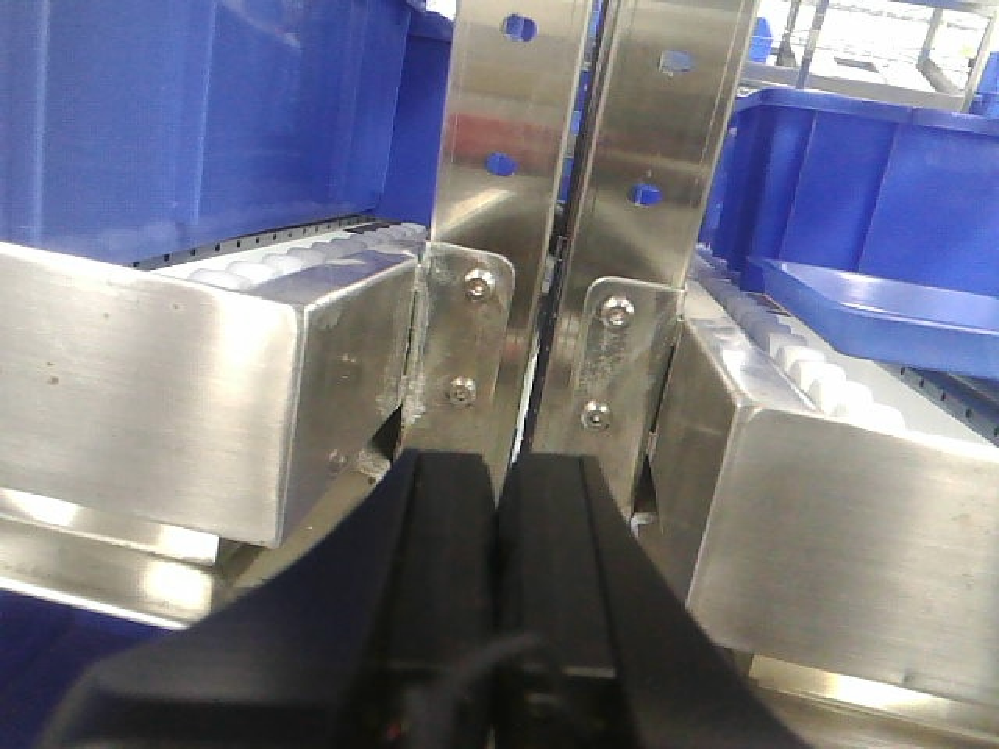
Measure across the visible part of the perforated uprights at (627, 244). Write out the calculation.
Actual span ≈ 4.9 cm
Edges: (568, 231), (689, 259)
Span in the image = √((689 − 568)² + (259 − 231)²) = 124 px
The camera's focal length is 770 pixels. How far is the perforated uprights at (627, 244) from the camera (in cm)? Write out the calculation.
Distance = focal length × actual span ÷ span in the image = 770 × 4.9 ÷ 124 = 30.4 cm
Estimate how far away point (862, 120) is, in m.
0.620
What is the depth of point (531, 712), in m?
0.069
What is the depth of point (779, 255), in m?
0.652
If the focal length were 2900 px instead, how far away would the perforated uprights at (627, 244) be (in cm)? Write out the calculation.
Distance = focal length × actual span ÷ span in the image = 2900 × 4.9 ÷ 124 = 114.6 cm
